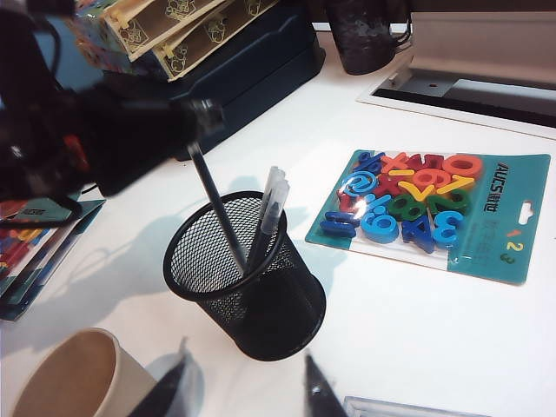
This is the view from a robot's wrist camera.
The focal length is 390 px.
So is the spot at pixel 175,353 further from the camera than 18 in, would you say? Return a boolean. False
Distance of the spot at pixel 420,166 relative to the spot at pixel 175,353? 10.7 in
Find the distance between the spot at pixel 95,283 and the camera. 17.6 in
